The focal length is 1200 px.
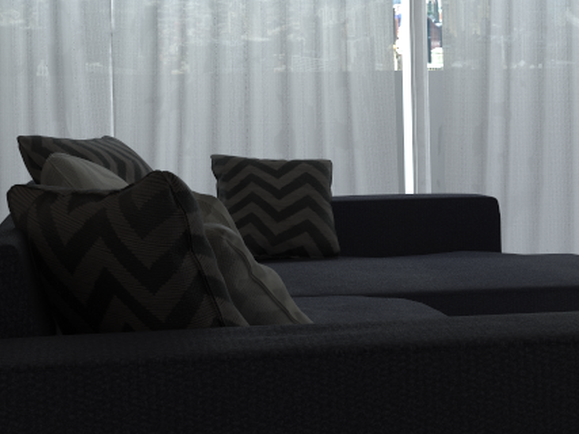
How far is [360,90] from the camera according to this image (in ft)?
15.5

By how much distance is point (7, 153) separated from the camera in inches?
176

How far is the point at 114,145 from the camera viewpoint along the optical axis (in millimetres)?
3744

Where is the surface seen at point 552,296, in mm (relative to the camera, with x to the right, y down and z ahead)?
(716, 214, 3312)

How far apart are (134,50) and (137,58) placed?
33 mm

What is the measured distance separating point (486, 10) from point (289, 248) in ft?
4.79

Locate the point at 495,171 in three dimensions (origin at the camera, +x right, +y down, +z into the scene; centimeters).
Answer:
(82, -18, 479)

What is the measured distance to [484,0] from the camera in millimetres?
4667

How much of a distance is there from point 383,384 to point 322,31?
11.4 ft

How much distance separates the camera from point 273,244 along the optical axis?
12.5ft

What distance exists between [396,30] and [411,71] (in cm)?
18

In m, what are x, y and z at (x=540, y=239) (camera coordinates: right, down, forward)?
(1.00, 0.09, 4.81)

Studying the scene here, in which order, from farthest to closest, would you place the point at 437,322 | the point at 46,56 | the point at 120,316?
the point at 46,56 > the point at 120,316 > the point at 437,322

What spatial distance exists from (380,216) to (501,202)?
2.88 feet

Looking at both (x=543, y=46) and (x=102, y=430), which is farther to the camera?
(x=543, y=46)

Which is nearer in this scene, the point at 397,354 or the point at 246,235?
the point at 397,354

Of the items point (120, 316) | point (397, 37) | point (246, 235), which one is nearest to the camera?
point (120, 316)

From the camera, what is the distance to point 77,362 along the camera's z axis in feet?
4.11

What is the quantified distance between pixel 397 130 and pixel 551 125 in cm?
61

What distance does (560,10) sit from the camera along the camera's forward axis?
478cm

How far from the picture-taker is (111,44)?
452 cm

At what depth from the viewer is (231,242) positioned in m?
1.60

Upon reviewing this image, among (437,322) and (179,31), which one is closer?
(437,322)
